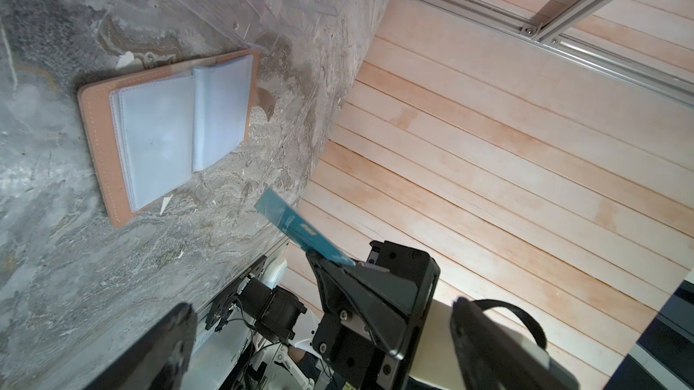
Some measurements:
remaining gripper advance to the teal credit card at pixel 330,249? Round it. around 0.06 meters
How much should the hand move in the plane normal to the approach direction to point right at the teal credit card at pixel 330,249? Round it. 0.01 meters to the right, 0.03 meters down
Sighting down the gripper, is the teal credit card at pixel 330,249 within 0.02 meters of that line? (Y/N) N
